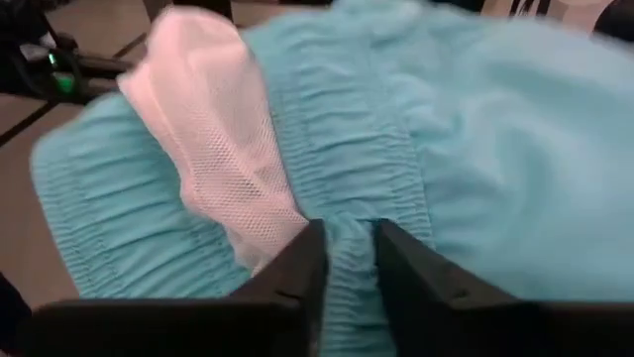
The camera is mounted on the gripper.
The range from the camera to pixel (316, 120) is 11.7cm.
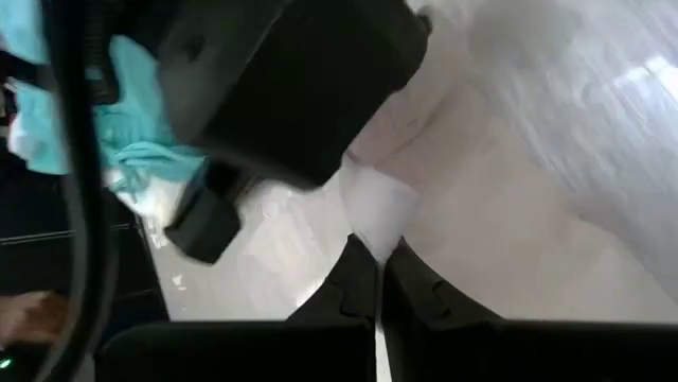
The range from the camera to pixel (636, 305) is 14.2cm.
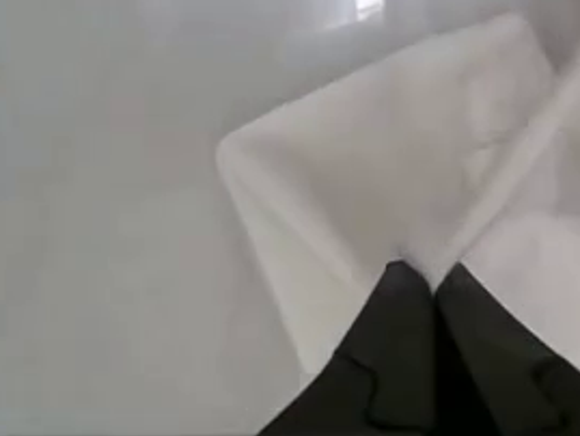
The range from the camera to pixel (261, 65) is 30.5cm.
